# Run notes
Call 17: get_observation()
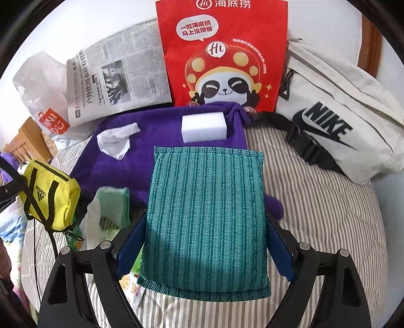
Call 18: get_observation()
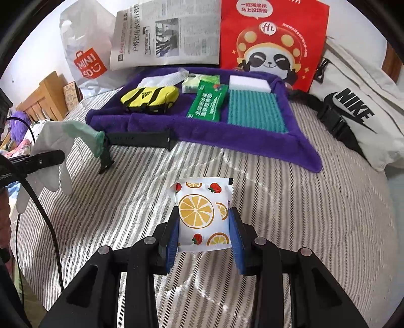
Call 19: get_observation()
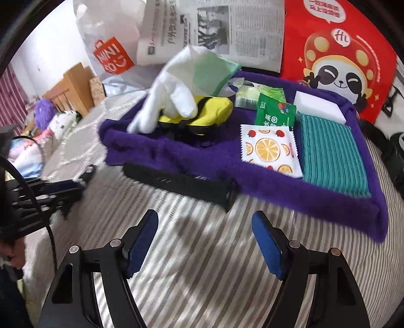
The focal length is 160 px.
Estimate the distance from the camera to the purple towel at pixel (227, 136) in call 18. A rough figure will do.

192 mm

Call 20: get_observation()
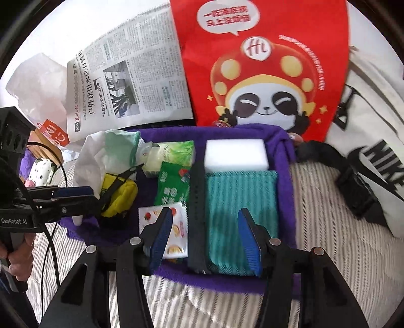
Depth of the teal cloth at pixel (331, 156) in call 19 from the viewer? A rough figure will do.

127 mm

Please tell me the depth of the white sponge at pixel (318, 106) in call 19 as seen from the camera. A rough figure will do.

166 mm

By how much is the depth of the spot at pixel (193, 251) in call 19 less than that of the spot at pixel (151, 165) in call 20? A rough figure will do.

97 mm

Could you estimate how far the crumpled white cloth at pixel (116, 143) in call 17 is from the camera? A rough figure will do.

282 mm

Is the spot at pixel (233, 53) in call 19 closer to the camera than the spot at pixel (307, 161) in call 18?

no

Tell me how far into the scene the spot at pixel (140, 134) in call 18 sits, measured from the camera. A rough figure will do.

205 mm

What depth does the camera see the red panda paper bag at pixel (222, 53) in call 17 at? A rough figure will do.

218 mm

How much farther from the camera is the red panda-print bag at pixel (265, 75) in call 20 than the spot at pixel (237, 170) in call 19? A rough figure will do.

37 mm

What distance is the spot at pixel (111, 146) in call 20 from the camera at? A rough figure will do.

196 mm

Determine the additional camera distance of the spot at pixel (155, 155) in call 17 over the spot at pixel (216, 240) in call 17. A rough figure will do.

32 mm

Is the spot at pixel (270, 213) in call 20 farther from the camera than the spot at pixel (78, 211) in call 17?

no

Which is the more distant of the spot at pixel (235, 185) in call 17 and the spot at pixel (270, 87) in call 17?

the spot at pixel (270, 87) in call 17

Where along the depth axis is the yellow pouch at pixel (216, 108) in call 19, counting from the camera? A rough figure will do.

163 mm

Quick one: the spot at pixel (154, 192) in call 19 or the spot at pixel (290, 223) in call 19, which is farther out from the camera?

the spot at pixel (154, 192) in call 19

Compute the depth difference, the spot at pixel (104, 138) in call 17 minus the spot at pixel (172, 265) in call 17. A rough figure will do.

200 mm

